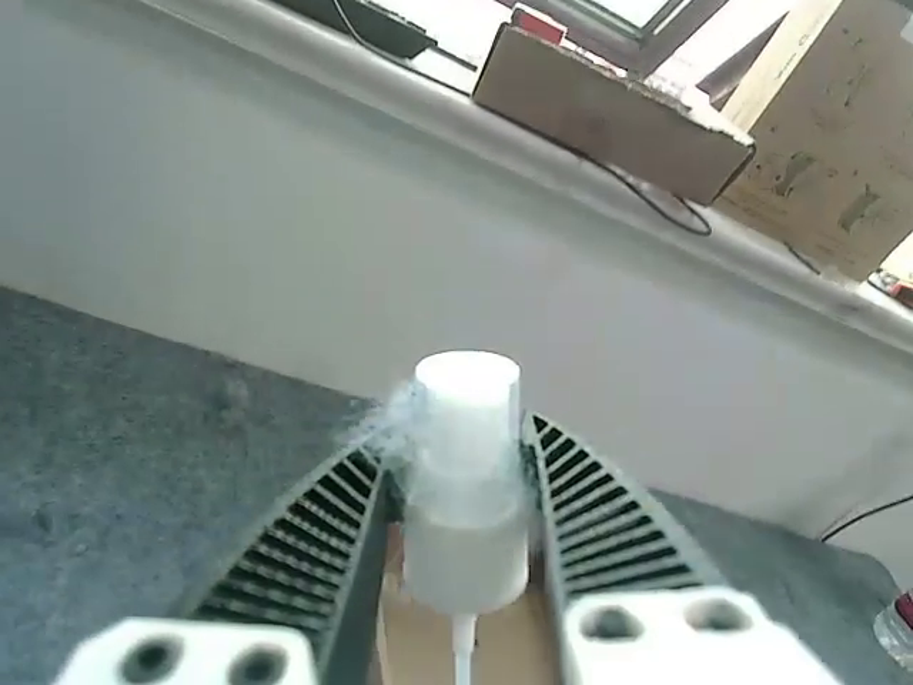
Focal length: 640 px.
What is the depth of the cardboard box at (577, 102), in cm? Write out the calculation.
Actual span: about 17.4 cm
Opposite edges: (485, 65), (740, 168)
Span in the image = sqrt((740 - 485)^2 + (168 - 65)^2) = 275 px
Distance = focal length * actual span / span in the image = 640 * 17.4 / 275 = 40.5 cm
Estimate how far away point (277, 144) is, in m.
0.43
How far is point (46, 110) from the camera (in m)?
0.41
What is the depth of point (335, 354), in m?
0.53
